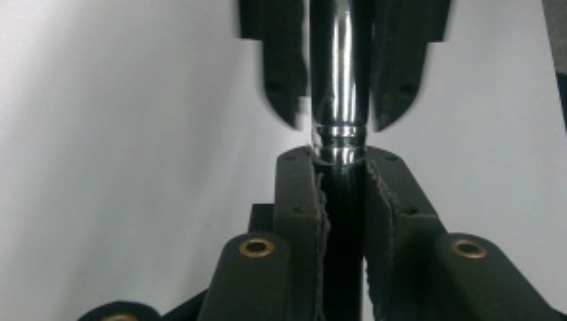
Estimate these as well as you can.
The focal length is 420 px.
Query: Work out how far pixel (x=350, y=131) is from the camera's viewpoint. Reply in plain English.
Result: 8.7 cm, roughly.
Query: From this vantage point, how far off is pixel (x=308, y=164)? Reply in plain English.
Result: It's 9.5 cm away.
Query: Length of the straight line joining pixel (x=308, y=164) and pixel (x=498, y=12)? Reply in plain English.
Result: roughly 17.9 cm
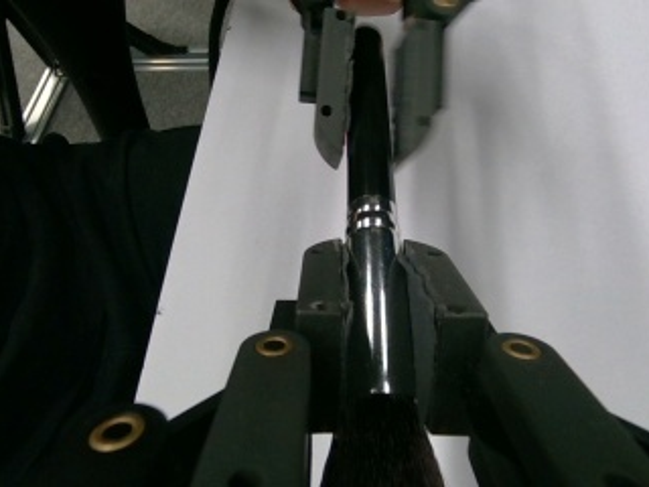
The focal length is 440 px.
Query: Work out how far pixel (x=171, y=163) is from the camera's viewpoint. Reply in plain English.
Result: 33.8 cm, roughly.
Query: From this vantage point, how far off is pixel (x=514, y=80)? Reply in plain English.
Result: It's 26.1 cm away.
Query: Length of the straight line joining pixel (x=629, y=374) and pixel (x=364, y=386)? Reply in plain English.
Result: roughly 15.9 cm
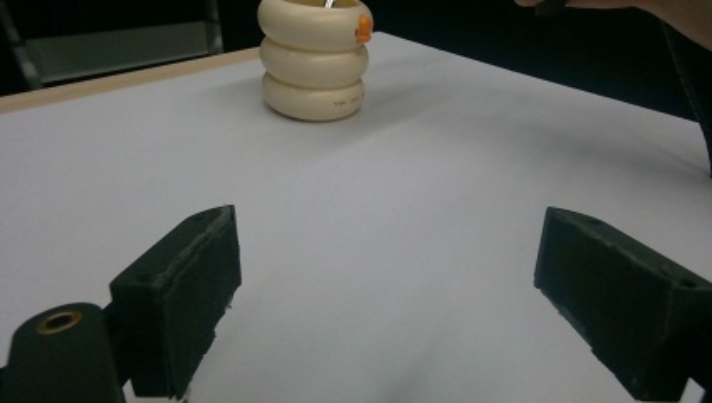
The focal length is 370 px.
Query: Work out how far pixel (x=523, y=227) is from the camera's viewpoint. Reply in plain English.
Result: 25.9 cm, roughly.
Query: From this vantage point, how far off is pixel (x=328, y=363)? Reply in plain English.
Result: It's 16.6 cm away.
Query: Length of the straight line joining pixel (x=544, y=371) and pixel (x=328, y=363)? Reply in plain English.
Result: roughly 10.4 cm
